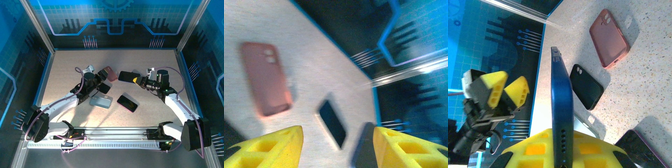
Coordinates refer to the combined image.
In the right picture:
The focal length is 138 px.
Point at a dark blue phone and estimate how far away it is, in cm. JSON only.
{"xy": [561, 105], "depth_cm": 4.9}
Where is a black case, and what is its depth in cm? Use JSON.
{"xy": [587, 87], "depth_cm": 37.3}
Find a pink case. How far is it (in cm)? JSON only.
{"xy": [609, 38], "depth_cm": 32.7}
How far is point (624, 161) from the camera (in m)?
0.055
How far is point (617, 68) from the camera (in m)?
0.297
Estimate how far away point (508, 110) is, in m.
0.293
